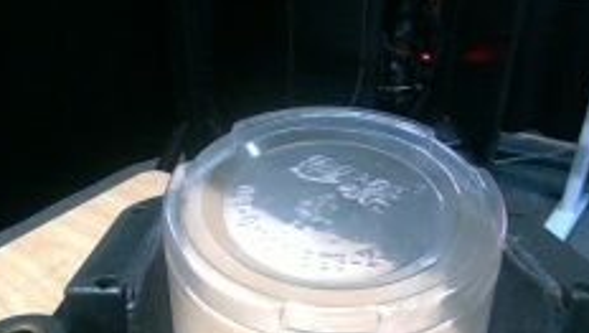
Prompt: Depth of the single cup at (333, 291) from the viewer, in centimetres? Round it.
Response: 7 cm

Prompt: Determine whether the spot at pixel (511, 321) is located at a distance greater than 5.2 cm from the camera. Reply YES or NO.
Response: YES

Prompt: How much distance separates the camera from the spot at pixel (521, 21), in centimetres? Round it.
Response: 150 cm

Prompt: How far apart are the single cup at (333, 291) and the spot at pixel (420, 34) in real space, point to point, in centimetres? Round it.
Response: 211 cm

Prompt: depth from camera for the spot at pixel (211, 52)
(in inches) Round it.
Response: 64 in

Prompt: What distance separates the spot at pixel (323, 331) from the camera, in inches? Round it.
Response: 3 in

